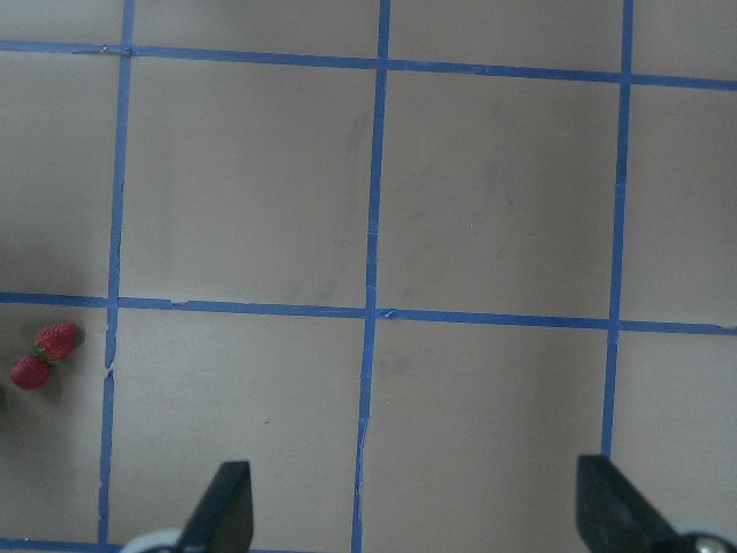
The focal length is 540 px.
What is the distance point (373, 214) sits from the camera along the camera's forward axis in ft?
1.67

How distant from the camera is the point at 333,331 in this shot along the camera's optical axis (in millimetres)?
510

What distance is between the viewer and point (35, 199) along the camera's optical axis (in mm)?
500

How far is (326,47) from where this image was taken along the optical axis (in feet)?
1.66

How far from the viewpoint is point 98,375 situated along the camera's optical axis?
505 millimetres

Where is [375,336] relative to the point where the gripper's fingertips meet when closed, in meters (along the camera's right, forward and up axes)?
(-0.007, 0.351, 0.001)

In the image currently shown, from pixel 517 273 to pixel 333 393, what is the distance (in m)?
0.21

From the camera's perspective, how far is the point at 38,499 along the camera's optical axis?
50.6cm

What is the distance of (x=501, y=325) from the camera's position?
51.4 cm

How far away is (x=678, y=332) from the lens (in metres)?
0.52

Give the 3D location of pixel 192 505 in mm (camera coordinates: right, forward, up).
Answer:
(-169, 510, -217)

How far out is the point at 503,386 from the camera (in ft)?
1.69

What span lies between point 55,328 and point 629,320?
1.763 feet

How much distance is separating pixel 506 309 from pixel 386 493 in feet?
0.69

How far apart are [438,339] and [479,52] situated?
276mm

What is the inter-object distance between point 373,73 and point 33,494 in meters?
0.51

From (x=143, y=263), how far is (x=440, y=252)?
281mm

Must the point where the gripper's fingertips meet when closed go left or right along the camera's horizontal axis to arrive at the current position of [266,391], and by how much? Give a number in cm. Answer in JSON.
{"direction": "left", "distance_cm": 11.1}

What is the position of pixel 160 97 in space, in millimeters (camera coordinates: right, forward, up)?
(-197, 502, 170)

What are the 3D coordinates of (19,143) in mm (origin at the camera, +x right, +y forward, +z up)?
(-329, 499, 126)

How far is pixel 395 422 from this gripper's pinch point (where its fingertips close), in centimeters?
36.2

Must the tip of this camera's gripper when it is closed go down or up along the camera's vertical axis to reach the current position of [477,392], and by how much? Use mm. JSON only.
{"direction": "down", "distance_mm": 52}
